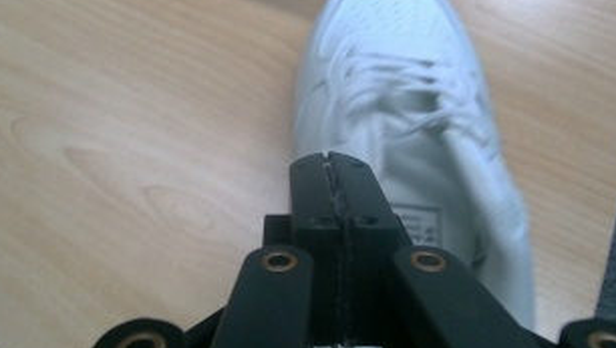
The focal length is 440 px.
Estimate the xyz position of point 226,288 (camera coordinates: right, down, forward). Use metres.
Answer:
(-0.042, 0.059, 0.223)

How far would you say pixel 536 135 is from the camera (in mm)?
267

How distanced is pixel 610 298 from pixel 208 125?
0.966 metres

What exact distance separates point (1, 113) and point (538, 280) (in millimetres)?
326

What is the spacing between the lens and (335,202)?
3.72 inches

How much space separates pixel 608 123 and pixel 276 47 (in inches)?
8.37

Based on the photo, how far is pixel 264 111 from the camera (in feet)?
0.881

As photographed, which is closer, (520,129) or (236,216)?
(236,216)

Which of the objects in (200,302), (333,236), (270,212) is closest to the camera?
(333,236)

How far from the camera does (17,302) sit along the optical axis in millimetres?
216

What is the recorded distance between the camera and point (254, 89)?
0.275 meters

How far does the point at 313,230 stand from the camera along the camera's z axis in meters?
0.082

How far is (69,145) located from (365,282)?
235 mm

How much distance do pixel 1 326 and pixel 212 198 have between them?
0.122 meters

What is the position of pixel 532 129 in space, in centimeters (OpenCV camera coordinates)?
(13.5, -2.7, 26.9)

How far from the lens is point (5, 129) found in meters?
0.258

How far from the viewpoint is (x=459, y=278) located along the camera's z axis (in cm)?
7.0

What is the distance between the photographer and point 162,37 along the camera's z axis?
0.292m

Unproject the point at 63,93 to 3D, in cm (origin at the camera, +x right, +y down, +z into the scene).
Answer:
(-15.6, -5.1, 27.0)

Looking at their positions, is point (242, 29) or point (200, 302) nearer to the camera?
point (200, 302)

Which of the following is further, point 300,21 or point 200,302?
point 300,21

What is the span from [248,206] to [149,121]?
84mm

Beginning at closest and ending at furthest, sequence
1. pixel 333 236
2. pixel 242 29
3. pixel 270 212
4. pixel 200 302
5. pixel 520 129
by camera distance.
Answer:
pixel 333 236, pixel 200 302, pixel 270 212, pixel 520 129, pixel 242 29
